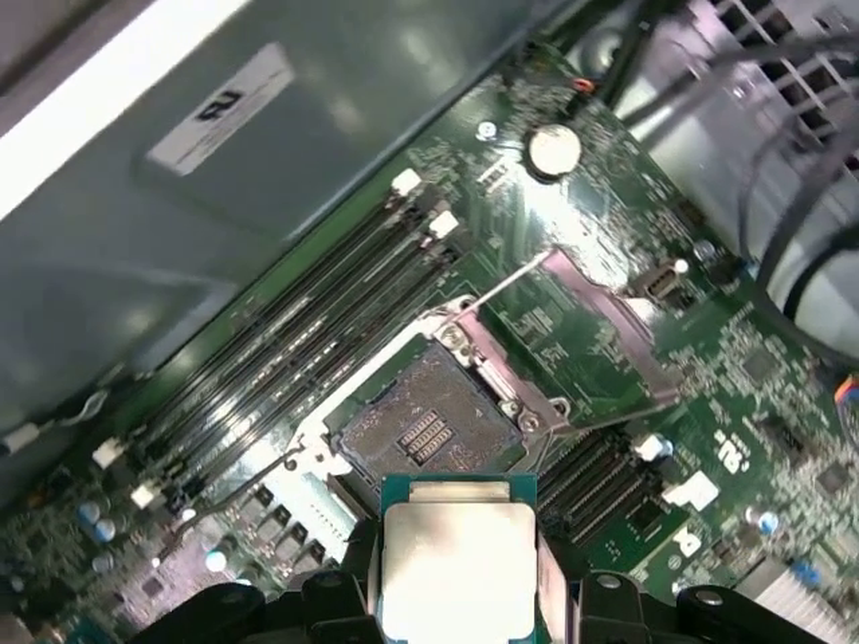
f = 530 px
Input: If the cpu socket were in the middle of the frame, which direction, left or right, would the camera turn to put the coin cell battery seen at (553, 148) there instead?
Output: right
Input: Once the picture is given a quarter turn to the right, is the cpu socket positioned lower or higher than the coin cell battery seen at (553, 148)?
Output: higher
